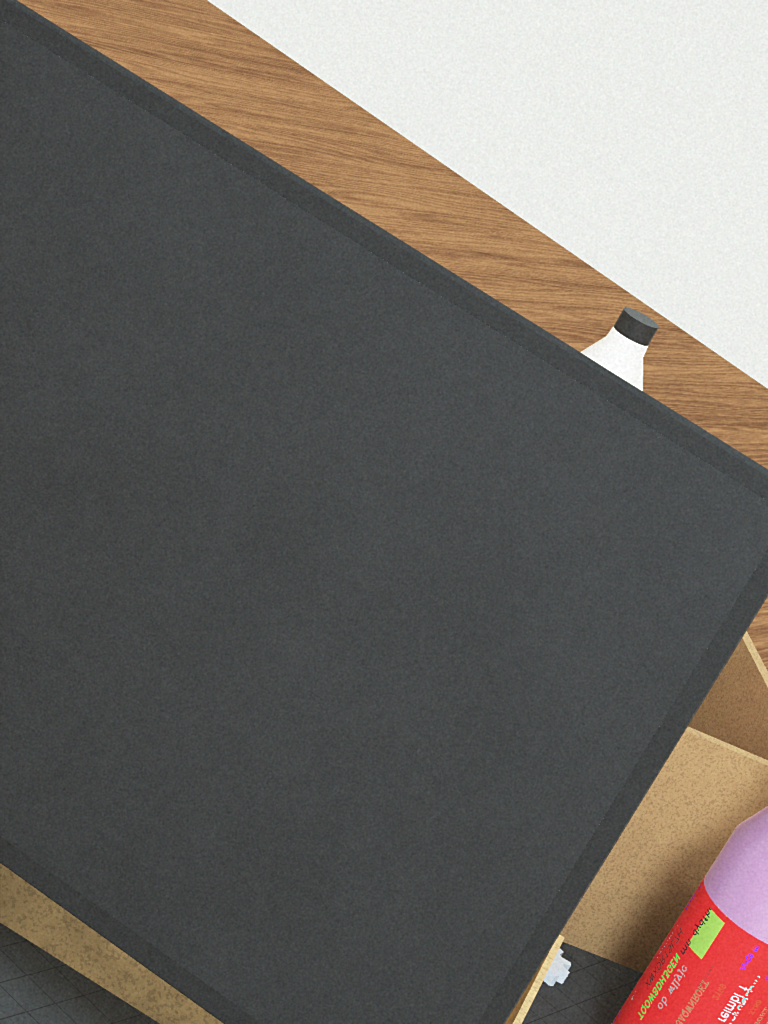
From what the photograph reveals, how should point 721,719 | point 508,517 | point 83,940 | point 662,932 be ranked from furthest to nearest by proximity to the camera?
point 721,719
point 662,932
point 83,940
point 508,517

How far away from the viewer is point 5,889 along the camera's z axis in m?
1.384

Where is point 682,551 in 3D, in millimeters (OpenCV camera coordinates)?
(119, 16, 1030)

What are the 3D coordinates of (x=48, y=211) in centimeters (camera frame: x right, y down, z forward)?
(-14.3, -12.8, 110.5)

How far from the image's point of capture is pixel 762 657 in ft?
15.026

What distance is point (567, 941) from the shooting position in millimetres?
1697

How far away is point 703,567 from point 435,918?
19.4cm

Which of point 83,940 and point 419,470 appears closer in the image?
point 419,470

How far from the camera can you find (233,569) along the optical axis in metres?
1.101

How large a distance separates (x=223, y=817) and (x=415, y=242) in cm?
498.0

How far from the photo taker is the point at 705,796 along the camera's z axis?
166.3 cm

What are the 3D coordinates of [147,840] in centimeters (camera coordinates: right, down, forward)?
(-10.4, 14.4, 113.7)

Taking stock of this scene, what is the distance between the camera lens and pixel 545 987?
162.8 cm

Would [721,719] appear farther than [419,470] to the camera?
Yes

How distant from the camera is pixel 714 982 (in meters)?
1.477

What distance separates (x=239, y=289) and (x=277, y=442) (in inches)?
2.59

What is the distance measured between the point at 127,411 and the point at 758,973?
574 mm

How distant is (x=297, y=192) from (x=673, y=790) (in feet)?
2.314

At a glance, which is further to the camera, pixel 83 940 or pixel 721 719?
pixel 721 719

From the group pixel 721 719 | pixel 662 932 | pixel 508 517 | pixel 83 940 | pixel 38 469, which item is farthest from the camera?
pixel 721 719

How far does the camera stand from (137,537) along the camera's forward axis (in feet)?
3.659

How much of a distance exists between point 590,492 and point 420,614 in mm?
91

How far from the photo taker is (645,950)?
170.6cm
